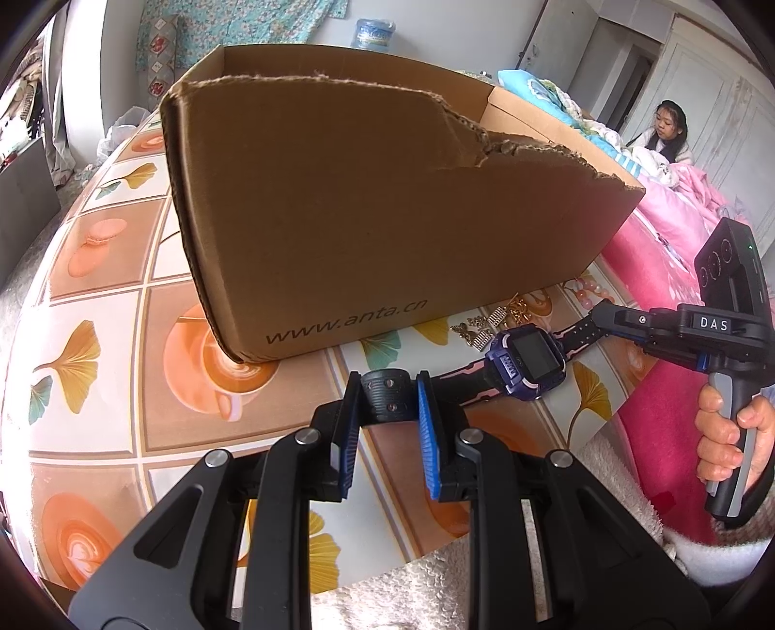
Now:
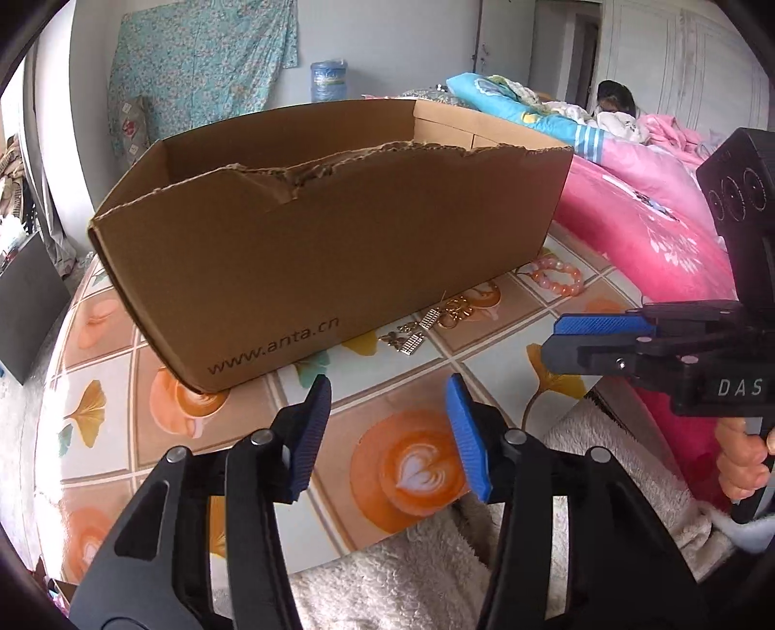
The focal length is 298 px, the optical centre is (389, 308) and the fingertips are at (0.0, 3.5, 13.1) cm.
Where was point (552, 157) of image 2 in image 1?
[633, 195]
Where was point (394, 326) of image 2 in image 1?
[464, 317]
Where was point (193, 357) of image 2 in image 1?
[251, 316]
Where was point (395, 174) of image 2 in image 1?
[549, 175]
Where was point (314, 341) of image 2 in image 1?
[391, 320]
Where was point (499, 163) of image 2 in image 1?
[606, 190]
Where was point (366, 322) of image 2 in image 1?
[442, 310]
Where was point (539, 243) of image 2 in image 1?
[587, 263]
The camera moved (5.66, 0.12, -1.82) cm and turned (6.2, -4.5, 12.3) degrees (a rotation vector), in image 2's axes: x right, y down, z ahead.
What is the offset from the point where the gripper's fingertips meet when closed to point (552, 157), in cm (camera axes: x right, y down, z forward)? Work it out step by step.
Same point in image 1: (633, 195)
Lens distortion: too large to triangulate
Depth ≈ 16.7 cm
Right of the camera ≈ 11.5 cm
Down from the camera ≈ -10.6 cm
Offset = (right, down, depth) - fingertips = (11.5, -10.6, 16.7) - (0.0, 3.5, 13.1) = (11.5, -14.1, 3.6) cm
Between the fingers? no
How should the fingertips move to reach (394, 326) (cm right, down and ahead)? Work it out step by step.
Same point in image 1: (464, 317)
Lens distortion: small
With the camera's turn undone = (464, 317) rotated by (-6.2, 4.5, -12.3) degrees = (494, 331)
Parallax in x = 494 - 394 = 100 px
Pixels from centre = 494 - 389 = 105 px
Depth = (focal length * move right - pixels from centre * move ahead) / parallax = (298 * 5.66 - 105 * (-1.82)) / 100 = (1686.68 - (-191.1)) / 100 = 1877.78 / 100 = 18.8 cm
Right of the camera = (x - centre x) * depth / focal length = (394 - 389) * 18.8 / 298 = 0.3 cm
Down from the camera = (y - centre y) * depth / focal length = (326 - 308) * 18.8 / 298 = 1.1 cm
Offset = (right, down, depth) - fingertips = (0.3, 1.1, 18.8) - (0.0, 3.5, 13.1) = (0.3, -2.4, 5.7) cm
Between the fingers? no
